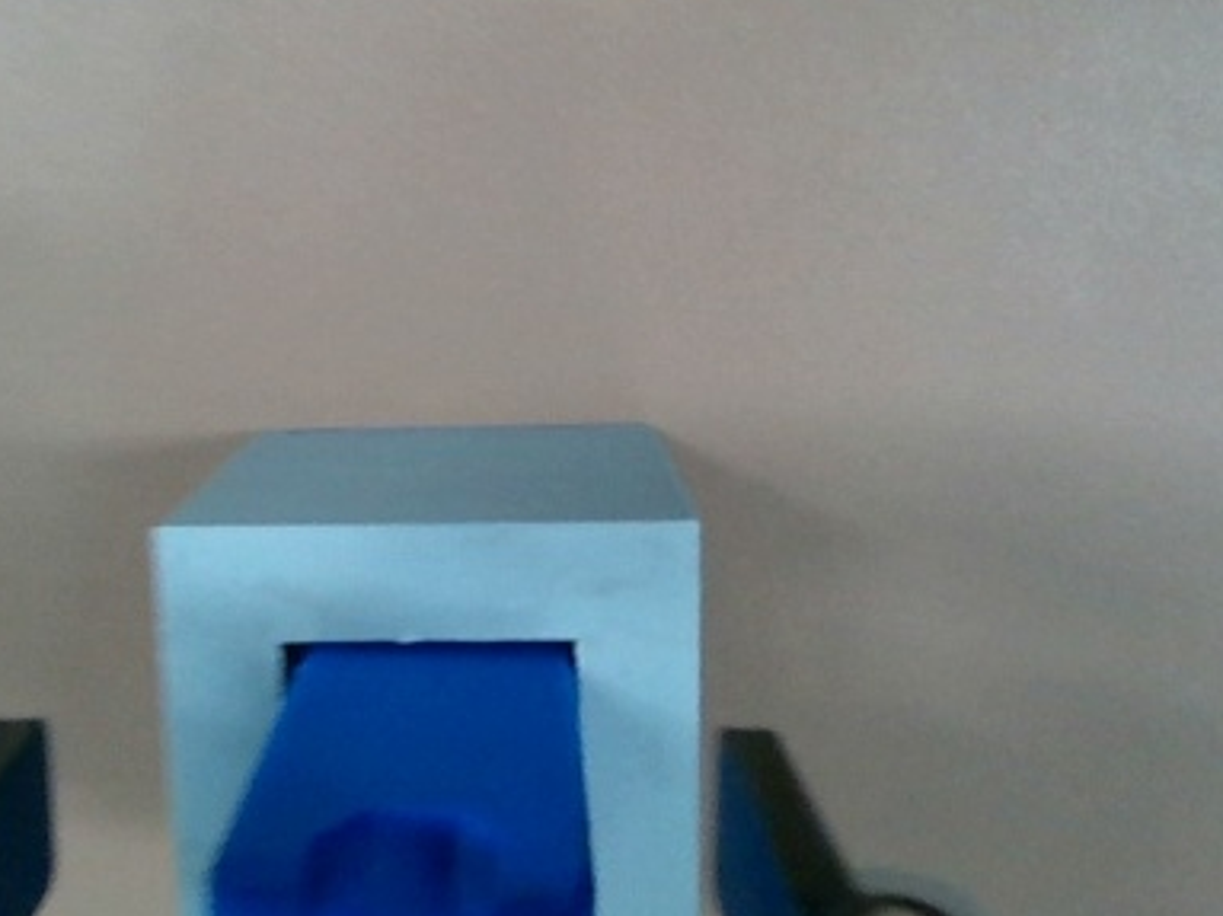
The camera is 11.0 inches above the work surface.
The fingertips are 5.1 inches off the work surface.
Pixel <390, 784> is 4.9 inches above the work surface.
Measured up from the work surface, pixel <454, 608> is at 3.0 inches.
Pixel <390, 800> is 5.0 inches above the work surface.
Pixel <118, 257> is 0.0 inches above the work surface.
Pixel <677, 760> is 2.9 inches above the work surface.
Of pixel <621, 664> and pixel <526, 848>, pixel <526, 848> is higher.
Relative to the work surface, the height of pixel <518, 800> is 4.9 inches.
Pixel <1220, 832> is 0.0 inches above the work surface.
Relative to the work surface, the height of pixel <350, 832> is 5.3 inches.
